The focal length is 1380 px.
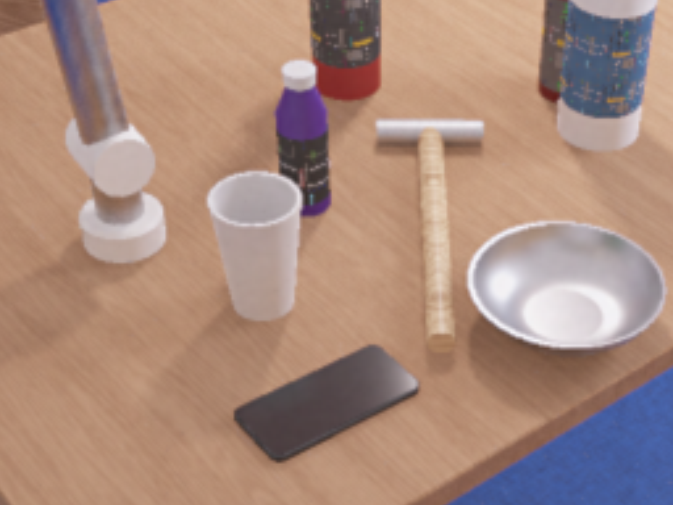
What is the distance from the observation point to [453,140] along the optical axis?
1457 mm

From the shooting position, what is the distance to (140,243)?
1.315 m

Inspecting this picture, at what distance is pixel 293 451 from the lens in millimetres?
1119

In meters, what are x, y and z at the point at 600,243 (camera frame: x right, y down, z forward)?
(0.247, -0.010, 1.285)

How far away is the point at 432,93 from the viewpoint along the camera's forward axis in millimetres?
1555

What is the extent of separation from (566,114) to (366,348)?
40.2 cm

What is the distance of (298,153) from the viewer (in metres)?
1.333

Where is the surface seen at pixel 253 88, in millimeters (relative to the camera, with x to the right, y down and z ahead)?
(-89, -179, 1567)

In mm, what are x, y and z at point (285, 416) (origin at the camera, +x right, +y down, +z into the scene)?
(-43, 136, 1149)

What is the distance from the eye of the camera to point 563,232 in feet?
4.245

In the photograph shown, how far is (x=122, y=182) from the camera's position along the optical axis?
50.28 inches

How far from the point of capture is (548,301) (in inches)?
49.77

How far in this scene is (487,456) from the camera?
111.8 centimetres
